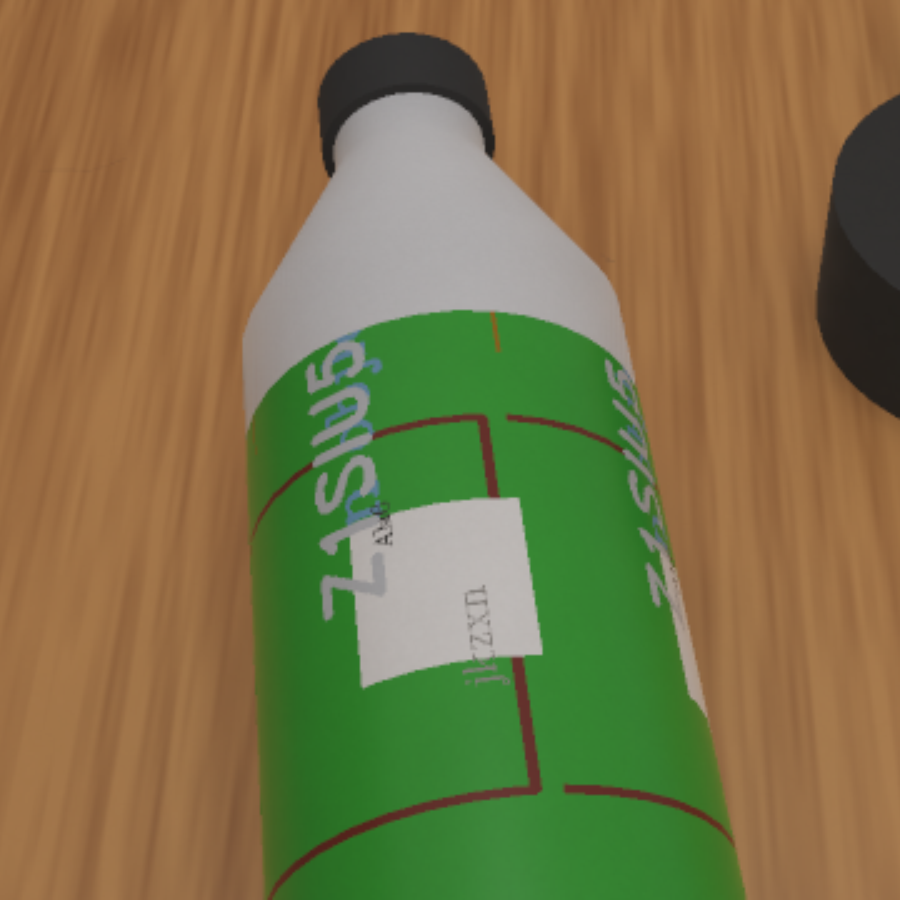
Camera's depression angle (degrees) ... 53
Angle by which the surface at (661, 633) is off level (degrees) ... 54
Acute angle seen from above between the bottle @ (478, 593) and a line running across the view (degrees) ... 84
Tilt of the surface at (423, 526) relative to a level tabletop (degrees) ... 9
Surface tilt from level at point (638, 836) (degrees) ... 31
